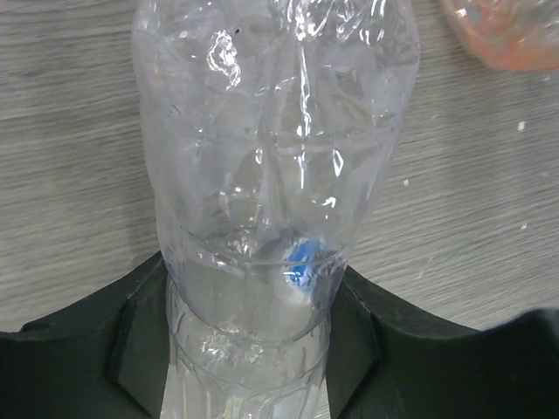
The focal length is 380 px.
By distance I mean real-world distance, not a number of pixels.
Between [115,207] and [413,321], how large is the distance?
12.5cm

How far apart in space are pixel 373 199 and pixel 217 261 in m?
0.122

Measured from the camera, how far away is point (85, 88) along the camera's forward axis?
0.142 m

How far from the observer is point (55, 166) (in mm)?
144

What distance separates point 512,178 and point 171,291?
0.684 feet

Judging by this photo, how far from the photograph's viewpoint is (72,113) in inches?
5.62

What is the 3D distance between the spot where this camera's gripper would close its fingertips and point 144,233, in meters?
0.048

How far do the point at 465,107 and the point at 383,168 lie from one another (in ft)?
0.192

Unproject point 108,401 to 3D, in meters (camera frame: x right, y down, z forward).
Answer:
(-0.034, 0.038, 0.072)

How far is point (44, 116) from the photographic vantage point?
0.139 meters

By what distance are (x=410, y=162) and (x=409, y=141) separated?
1.1cm

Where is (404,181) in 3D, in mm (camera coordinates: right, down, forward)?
(66, -15, 204)

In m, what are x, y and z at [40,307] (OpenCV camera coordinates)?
(-0.102, 0.042, 0.153)

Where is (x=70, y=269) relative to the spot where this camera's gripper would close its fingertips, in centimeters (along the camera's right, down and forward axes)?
(-7.5, 0.7, 0.5)

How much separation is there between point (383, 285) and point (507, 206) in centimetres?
9.2

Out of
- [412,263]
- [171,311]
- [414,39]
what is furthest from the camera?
[412,263]

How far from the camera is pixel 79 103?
14.3cm

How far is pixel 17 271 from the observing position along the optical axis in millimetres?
147

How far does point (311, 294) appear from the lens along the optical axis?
0.336 ft

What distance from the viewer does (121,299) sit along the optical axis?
8.9 cm

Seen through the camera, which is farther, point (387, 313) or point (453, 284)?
point (453, 284)

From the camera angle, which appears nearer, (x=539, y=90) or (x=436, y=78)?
(x=436, y=78)

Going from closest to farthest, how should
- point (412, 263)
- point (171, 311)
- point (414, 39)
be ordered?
point (171, 311), point (414, 39), point (412, 263)

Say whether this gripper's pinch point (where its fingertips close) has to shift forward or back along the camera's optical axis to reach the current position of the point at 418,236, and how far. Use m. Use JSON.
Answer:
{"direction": "forward", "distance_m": 0.066}

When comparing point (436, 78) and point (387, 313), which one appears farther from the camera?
point (436, 78)

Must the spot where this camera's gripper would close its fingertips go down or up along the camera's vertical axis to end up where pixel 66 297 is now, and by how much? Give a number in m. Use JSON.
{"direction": "down", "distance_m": 0.019}

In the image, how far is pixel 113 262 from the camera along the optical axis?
0.160m
